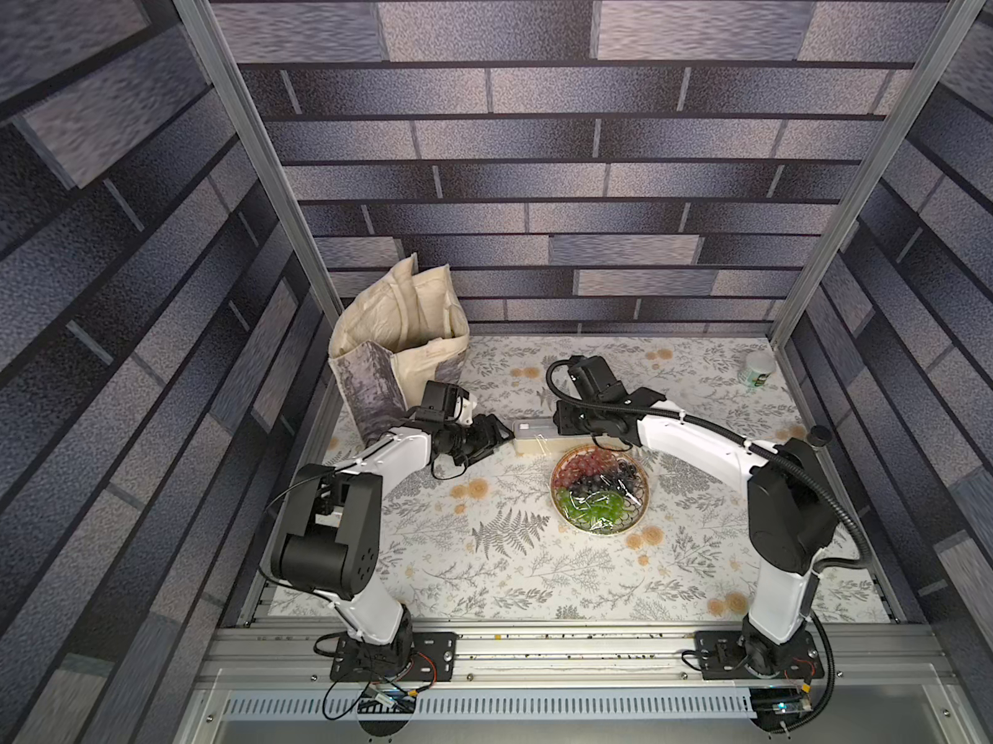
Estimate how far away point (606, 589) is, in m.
0.829
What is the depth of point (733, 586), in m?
0.831
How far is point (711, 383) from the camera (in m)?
1.137
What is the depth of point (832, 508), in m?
0.436
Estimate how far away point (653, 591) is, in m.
0.824
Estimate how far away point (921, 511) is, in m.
0.800
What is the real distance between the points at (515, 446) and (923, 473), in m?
0.757
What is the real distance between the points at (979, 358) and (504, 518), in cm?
84.0
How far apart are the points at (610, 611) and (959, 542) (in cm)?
57.7
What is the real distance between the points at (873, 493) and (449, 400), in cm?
86.5
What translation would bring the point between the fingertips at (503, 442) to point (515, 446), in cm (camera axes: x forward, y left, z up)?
5.6, -2.3, -1.5
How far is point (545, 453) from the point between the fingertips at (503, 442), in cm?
9.4
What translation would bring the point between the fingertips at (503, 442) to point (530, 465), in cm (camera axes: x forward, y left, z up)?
5.1, -5.7, -5.8
